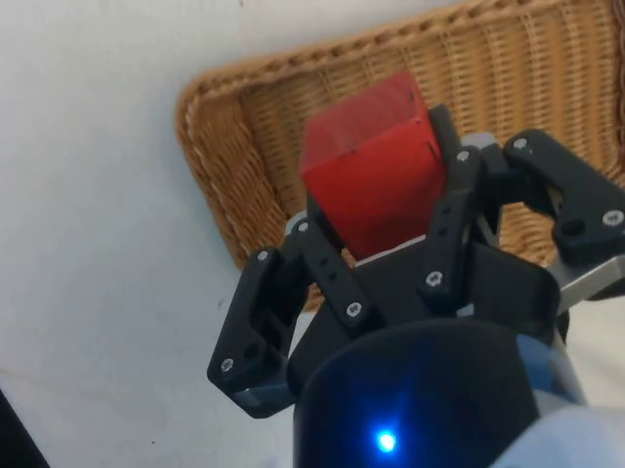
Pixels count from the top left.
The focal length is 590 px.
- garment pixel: No garment in view.
